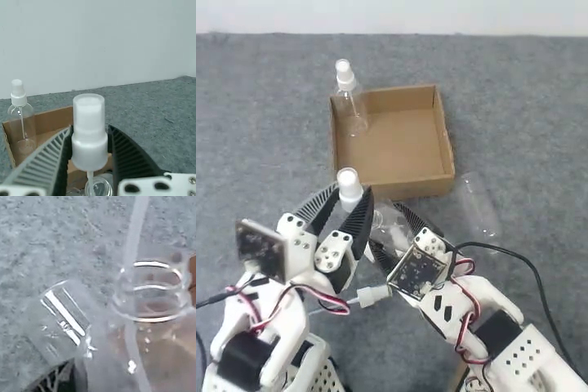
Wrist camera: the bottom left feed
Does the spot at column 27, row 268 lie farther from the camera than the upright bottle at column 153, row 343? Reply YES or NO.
YES
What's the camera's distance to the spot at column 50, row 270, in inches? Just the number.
11.4
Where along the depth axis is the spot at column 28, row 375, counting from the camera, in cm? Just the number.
23.1
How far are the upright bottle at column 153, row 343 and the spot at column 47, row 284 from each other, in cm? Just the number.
17.8
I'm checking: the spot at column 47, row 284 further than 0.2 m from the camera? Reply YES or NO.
YES
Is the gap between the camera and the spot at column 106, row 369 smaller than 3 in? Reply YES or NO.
NO
